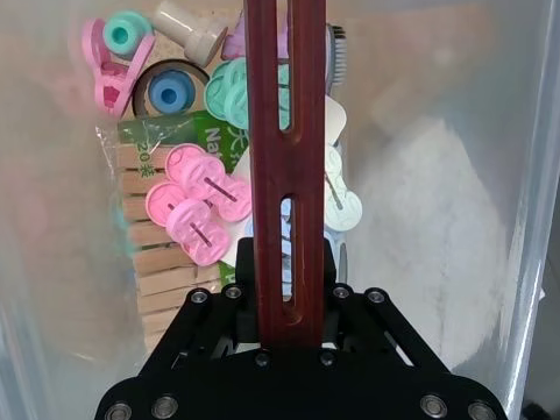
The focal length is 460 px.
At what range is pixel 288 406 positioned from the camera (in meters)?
0.11

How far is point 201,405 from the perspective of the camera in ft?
0.36

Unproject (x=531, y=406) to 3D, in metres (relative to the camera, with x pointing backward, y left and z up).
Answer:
(-1.347, -0.716, -0.562)

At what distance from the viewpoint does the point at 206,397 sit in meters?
0.11

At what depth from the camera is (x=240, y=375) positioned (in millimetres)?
118

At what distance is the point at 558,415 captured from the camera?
1383 mm

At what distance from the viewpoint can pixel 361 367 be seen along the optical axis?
0.398 ft

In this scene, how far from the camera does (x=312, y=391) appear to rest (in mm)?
114

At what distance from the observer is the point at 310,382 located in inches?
4.60

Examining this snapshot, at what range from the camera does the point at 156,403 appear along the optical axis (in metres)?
0.11
